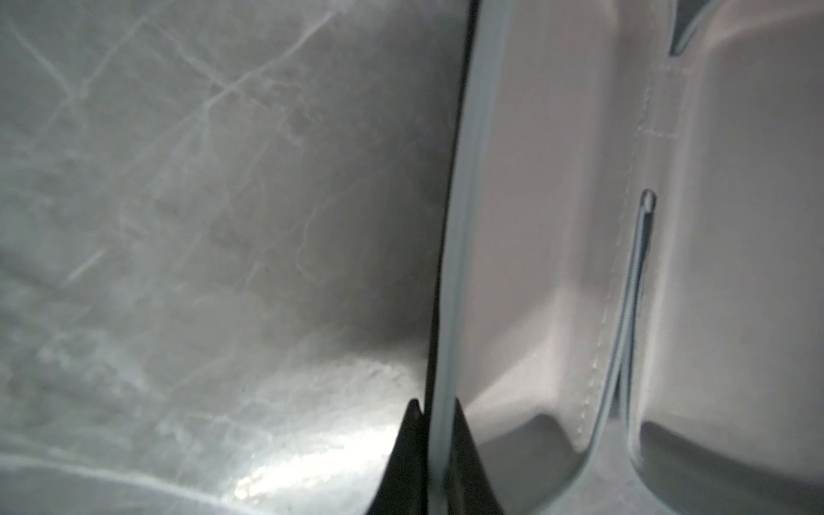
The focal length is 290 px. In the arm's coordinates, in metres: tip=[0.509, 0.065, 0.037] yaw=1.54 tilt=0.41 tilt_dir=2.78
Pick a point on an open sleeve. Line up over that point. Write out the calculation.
Open sleeve: at (558, 222)
Going straight down, the gripper lands at: (419, 382)
Error right in the picture ~ 0.052 m
Error up in the picture ~ 0.060 m
Picture right, in the arm's axes = (cos(yaw), sin(yaw)) = (cos(1.54), sin(1.54)) = (0.031, 1.000)
Picture up, in the arm's axes = (-sin(yaw), cos(yaw)) = (-1.000, 0.031)
Move = error right * picture right + error up * picture up = 0.052 * (0.031, 1.000) + 0.060 * (-1.000, 0.031) = (-0.058, 0.054) m
New position = tip + move = (0.509, 0.065) + (-0.058, 0.054) = (0.451, 0.119) m
Distance to move = sqrt((-0.058)**2 + 0.054**2) = 0.079 m
Already lined up (within 0.02 m)? 0.079 >= 0.02, so no
